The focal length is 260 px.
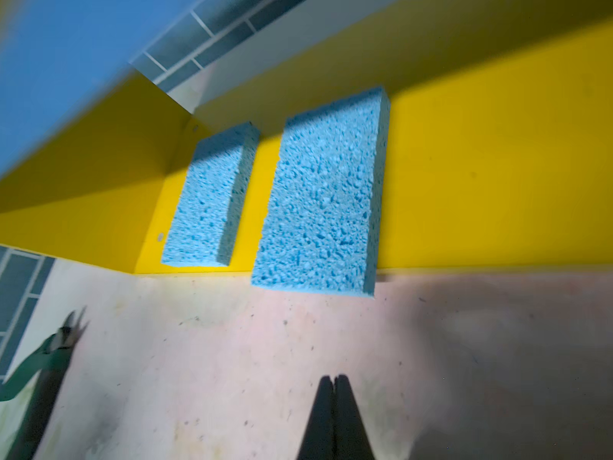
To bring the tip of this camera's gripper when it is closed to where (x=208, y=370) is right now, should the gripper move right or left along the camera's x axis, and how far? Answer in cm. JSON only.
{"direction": "left", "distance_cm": 7.9}

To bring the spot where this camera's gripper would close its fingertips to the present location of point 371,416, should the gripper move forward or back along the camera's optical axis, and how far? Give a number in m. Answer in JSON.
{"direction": "forward", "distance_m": 0.031}

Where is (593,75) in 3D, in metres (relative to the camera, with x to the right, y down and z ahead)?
(0.131, -0.066, 0.108)

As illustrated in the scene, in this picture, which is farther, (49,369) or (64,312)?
(64,312)

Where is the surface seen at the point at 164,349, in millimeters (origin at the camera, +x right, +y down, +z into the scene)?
(-122, 98, 235)

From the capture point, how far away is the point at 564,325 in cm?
9.4

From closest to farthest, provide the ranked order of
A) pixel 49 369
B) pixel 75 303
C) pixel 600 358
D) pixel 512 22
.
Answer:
pixel 600 358 → pixel 512 22 → pixel 49 369 → pixel 75 303

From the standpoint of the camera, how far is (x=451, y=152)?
13.4cm

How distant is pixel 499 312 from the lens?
0.352 ft

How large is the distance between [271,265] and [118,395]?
217mm

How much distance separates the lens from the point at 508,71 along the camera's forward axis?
131 mm

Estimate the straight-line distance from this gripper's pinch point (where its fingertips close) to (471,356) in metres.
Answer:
0.068

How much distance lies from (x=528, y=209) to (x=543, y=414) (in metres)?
0.078

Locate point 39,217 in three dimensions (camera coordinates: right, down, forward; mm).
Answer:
(-220, -9, 238)

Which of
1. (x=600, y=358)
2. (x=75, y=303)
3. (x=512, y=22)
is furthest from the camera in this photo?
(x=75, y=303)

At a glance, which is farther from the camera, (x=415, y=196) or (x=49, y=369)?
(x=49, y=369)

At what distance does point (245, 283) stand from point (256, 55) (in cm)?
26.9

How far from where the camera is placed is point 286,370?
159 mm

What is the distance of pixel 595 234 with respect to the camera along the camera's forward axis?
90 mm

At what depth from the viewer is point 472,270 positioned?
11.6cm

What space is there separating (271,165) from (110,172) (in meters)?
0.175

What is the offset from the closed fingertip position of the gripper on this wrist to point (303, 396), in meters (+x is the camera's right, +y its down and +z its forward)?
(-0.009, 0.036, 0.055)

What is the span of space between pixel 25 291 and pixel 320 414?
2.188 ft

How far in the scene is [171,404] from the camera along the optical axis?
8.17 inches

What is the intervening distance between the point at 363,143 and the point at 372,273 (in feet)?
0.230

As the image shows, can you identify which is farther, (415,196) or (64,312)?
(64,312)

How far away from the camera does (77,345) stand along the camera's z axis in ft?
1.097
